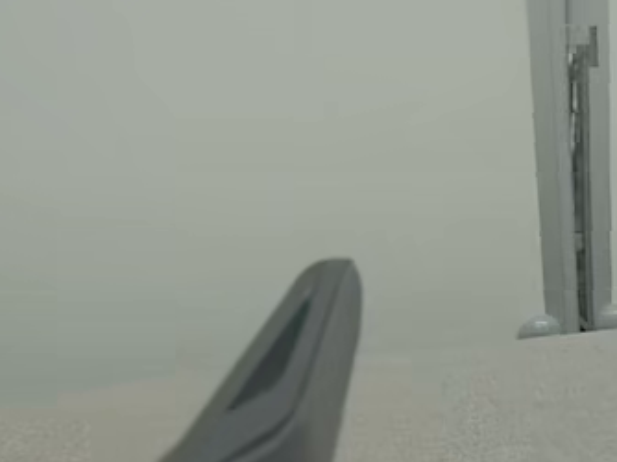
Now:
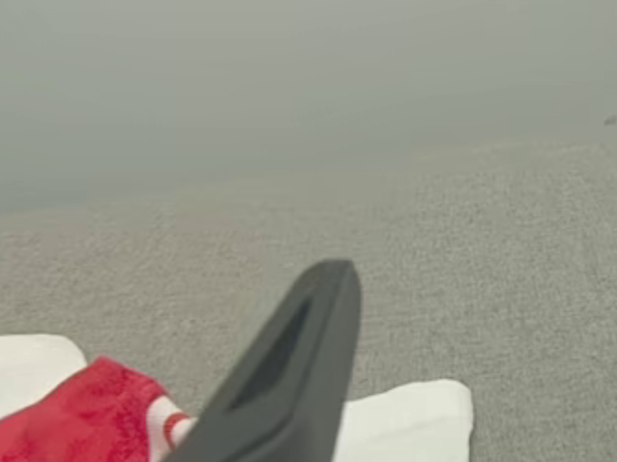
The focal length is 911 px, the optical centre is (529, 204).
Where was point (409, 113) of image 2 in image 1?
hidden
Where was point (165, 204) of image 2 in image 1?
[86, 406]
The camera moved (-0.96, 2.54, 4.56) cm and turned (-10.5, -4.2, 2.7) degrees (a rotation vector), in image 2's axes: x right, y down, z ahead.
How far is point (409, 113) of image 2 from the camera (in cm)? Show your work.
Same point in image 1: hidden, so can't triangulate
Estimated depth ≈ 79.7 cm
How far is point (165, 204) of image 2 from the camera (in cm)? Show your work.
Same point in image 1: (86, 406)
Lens distortion: small
Without the rotation = (86, 406) rotated by (10.5, 4.2, -2.7) degrees = (181, 250)
Parallax in y = 250 - 204 = 46 px
Pixels from centre = 250 - 204 = 46 px
Depth = (focal length × move down - pixels from centre × move ahead) / parallax = (911 × 2.54 - 46 × 4.56) / 46 = (2313.94 - 209.76) / 46 = 2104.18 / 46 = 45.7 cm
